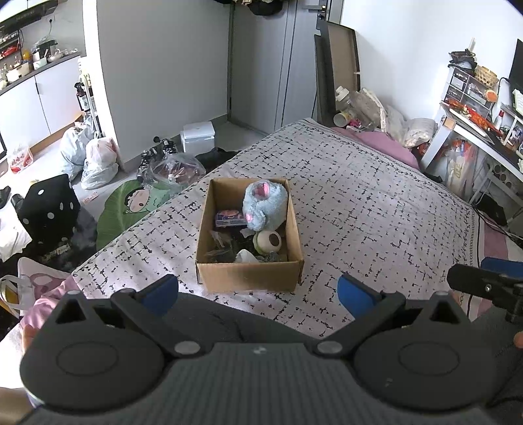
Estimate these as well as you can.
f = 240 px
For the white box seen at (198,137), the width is 206 millimetres.
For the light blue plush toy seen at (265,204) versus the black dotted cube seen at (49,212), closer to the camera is the light blue plush toy.
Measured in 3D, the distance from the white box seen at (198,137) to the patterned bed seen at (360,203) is 1104 millimetres.
